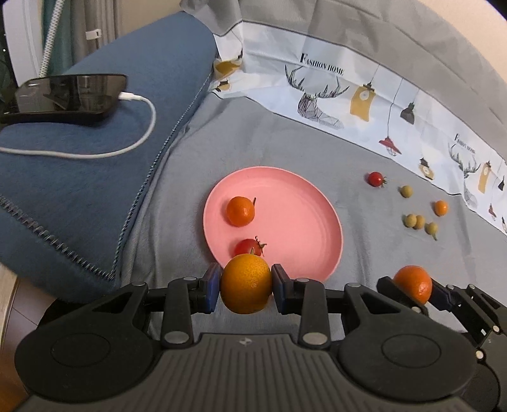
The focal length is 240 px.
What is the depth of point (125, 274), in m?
0.233
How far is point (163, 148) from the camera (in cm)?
33.3
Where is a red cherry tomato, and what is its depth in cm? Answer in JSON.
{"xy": [245, 246], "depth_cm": 28.7}
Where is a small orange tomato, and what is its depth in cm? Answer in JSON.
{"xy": [440, 206], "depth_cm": 43.9}
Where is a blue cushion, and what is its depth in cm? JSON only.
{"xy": [67, 215], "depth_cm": 15.4}
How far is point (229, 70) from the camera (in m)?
0.524
